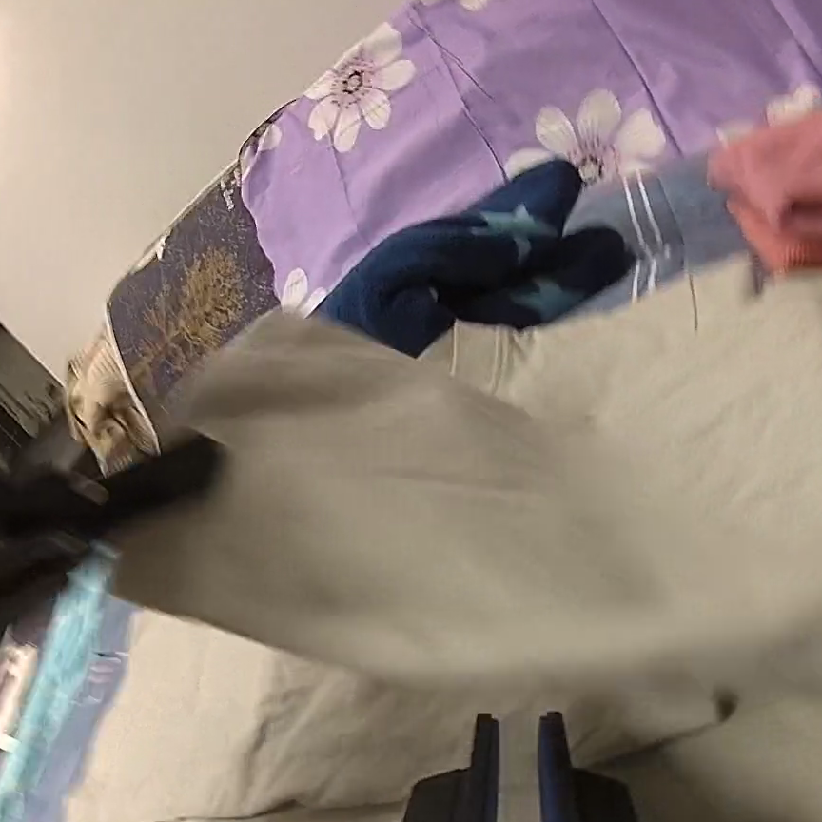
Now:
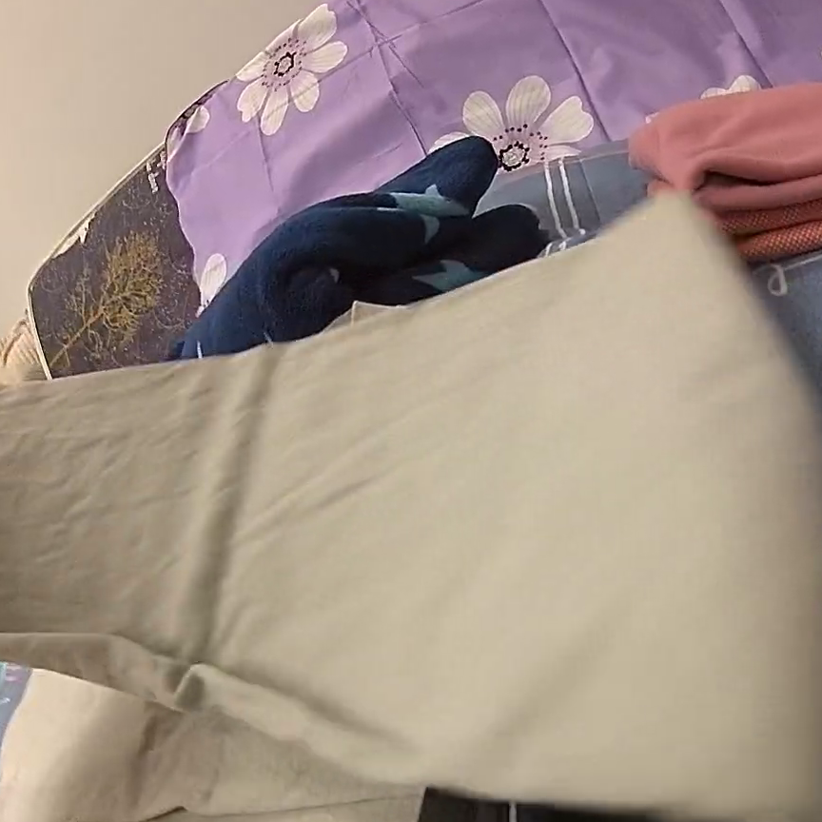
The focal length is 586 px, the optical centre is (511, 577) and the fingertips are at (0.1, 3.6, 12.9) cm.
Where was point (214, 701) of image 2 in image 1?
[333, 699]
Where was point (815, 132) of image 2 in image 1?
out of view
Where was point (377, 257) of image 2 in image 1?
[473, 277]
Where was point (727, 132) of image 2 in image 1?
[807, 159]
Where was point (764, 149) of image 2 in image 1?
out of view
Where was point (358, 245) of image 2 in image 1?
[454, 266]
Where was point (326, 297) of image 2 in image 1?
[428, 317]
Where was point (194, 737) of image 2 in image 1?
[311, 733]
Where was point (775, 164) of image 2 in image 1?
out of view
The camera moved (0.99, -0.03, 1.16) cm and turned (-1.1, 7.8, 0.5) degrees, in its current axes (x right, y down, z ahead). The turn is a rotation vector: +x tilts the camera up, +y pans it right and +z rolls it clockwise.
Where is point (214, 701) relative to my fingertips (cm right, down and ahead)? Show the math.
Same point in image 1: (333, 699)
Lens distortion: too large to triangulate
Estimated depth ~ 14.6 cm
Right of the camera ~ -8.3 cm
Down from the camera ~ 3.5 cm
Offset = (right, down, depth) - fingertips = (-8.3, 3.5, 14.6) - (0.1, 3.6, 12.9) = (-8.4, -0.1, 1.7) cm
Between the fingers? no
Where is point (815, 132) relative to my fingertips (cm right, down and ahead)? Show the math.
Same point in image 1: out of view, so can't triangulate
Estimated depth ~ 13.8 cm
Right of the camera ~ 10.6 cm
Down from the camera ~ -15.5 cm
Offset = (right, down, depth) - fingertips = (10.6, -15.5, 13.8) - (0.1, 3.6, 12.9) = (10.5, -19.1, 0.9) cm
Between the fingers? no
